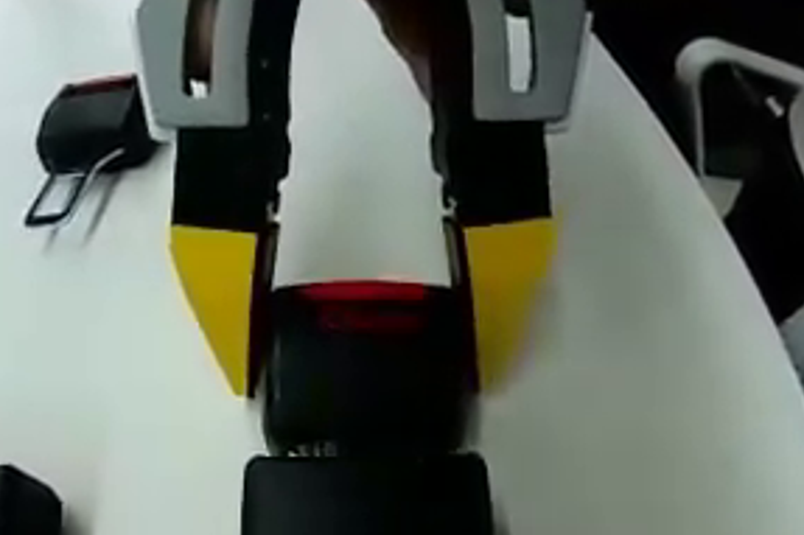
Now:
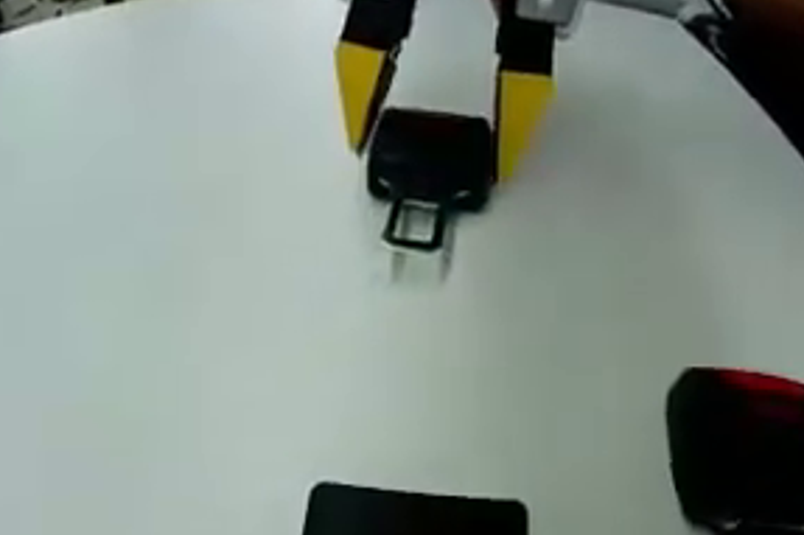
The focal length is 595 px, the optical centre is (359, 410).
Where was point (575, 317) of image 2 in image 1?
hidden
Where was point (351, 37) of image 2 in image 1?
moved
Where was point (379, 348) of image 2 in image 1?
[8, 307]
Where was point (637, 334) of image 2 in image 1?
hidden
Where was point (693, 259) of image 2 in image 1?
[374, 157]
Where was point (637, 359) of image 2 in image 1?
hidden
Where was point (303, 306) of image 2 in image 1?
out of view
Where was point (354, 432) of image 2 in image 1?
out of view
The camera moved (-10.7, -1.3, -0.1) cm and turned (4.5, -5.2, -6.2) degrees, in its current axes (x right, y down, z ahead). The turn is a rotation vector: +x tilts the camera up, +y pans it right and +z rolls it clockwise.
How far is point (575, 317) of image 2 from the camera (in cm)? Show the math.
Match in image 1: hidden, so can't triangulate
Depth by eye ~ 19.8 cm
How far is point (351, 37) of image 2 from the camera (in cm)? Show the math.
Match in image 1: it moved, so can't triangulate
Depth by eye ~ 21.0 cm
